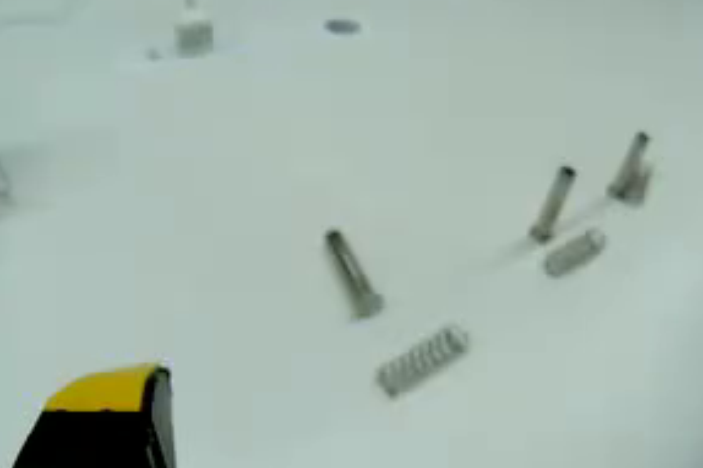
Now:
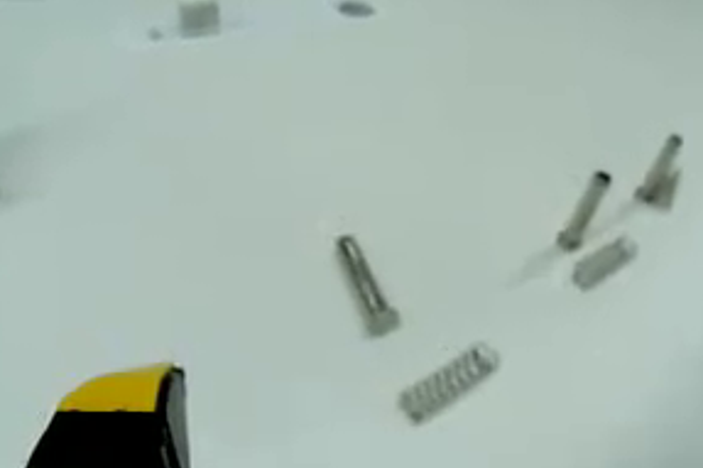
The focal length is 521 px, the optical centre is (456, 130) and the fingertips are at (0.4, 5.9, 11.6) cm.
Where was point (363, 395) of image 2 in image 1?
[346, 374]
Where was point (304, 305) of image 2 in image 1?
[294, 293]
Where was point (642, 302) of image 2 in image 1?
[615, 290]
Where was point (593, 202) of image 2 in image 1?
[561, 196]
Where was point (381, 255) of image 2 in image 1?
[367, 246]
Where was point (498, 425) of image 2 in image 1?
[472, 403]
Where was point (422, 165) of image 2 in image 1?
[404, 167]
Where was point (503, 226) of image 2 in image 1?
[480, 217]
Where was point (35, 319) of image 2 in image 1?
[43, 315]
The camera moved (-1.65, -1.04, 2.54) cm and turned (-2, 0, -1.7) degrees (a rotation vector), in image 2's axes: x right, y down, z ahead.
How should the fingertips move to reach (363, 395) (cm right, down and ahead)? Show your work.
Same point in image 1: (346, 374)
Lens distortion: too large to triangulate
Depth ~ 21.6 cm
Right of the camera ~ -4.3 cm
Down from the camera ~ 12.3 cm
From the fingertips = (right, down, depth) - fingertips = (-4.3, 12.3, 21.6) - (0.4, 5.9, 11.6) = (-4.7, 6.4, 10.0) cm
Between the fingers? no
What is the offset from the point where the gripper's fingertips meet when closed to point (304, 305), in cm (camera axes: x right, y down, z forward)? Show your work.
Same point in image 1: (294, 293)
Lens distortion: large, but it mostly cancels out here
With the camera's turn undone = (294, 293) rotated by (2, 0, 1.7) degrees = (291, 268)
Parallax in y = 268 - 305 = -37 px
Pixels from centre = 268 - 130 = 138 px
Depth = (focal length * move down - pixels from centre * move ahead) / parallax = (521 * (-1.04) - 138 * 2.54) / (-37) = (-541.84 - 350.52) / (-37) = -892.36 / (-37) = 24.1 cm
Right of the camera ~ -7.5 cm
Down from the camera ~ 8.7 cm
From the fingertips = (right, down, depth) - fingertips = (-7.5, 8.7, 24.1) - (0.4, 5.9, 11.6) = (-7.9, 2.8, 12.5) cm
Between the fingers? no
